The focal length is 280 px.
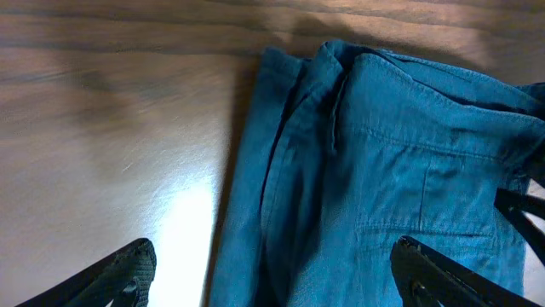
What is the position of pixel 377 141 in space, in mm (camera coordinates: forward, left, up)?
(174, -65, 8)

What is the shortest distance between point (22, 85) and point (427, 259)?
17.1 centimetres

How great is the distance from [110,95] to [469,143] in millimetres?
235

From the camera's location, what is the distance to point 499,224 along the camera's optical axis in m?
0.215

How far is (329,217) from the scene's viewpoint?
157 millimetres

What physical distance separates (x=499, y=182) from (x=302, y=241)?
0.169 m

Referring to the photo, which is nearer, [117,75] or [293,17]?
[117,75]

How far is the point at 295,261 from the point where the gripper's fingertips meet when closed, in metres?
0.070

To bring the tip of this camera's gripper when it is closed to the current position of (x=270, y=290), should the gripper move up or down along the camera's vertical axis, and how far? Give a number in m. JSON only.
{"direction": "down", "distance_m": 0.047}

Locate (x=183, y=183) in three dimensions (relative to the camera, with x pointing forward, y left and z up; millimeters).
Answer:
(155, 51, -17)

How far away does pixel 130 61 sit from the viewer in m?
0.134

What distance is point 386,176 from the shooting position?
0.589 feet

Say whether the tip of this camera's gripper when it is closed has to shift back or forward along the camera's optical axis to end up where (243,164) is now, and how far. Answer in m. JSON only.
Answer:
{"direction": "forward", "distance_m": 0.060}

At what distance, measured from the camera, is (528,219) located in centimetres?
19.3

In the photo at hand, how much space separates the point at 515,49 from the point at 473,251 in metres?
0.171

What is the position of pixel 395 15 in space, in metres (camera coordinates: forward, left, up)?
(0.181, -0.080, 0.091)

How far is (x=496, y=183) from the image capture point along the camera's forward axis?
21.1 cm

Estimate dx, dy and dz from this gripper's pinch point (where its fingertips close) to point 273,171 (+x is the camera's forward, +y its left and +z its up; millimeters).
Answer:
(64, 0, 24)

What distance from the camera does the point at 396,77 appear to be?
0.558 ft

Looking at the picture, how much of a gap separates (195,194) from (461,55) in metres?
0.217

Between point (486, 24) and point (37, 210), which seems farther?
point (486, 24)

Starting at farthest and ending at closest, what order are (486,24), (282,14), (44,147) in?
1. (486,24)
2. (282,14)
3. (44,147)

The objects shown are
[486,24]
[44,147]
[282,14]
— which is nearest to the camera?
[44,147]

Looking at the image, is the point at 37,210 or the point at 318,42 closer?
the point at 37,210

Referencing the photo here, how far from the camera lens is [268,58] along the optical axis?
0.155m

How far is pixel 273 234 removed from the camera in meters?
0.161

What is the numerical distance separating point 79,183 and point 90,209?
0.047 feet
